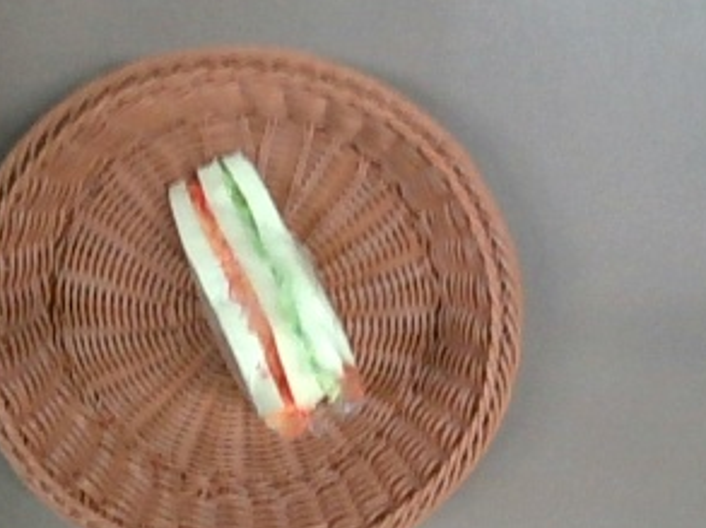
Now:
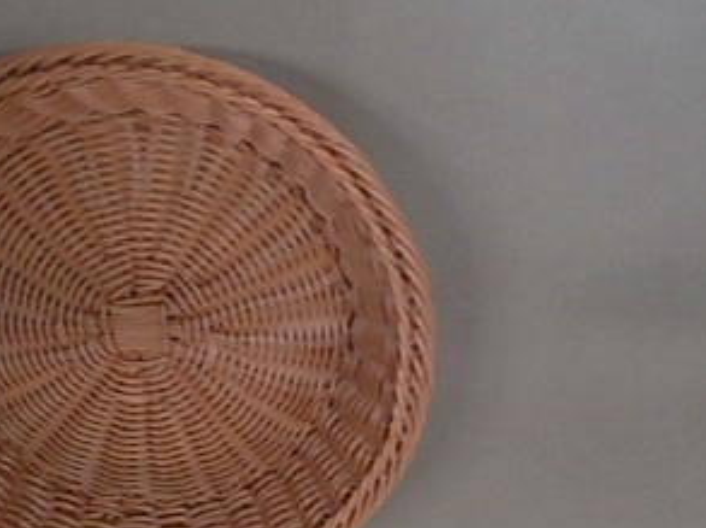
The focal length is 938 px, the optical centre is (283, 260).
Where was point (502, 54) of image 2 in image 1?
[581, 71]
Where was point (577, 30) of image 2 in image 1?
[648, 51]
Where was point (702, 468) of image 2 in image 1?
out of view
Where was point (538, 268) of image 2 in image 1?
[606, 266]
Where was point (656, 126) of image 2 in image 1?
out of view
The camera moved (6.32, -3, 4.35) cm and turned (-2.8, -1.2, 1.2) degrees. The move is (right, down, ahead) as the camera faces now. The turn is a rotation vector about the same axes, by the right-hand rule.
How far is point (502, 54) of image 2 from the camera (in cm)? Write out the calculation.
In image 1: (581, 71)
Lens distortion: small
Corrected for the turn = (581, 71) rotated by (2.8, 1.2, -1.2) degrees = (602, 15)
Shift in x = 602 - 502 = 100 px
Pixels from centre = 602 - 283 = 319 px
Depth = (focal length * move right - pixels from centre * move ahead) / shift = (938 * 6.32 - 319 * 4.35) / 100 = (5928.16 - 1387.65) / 100 = 4540.51 / 100 = 45.4 cm
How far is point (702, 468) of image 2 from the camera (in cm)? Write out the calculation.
In image 1: out of view, so can't triangulate
Depth: about 51.3 cm
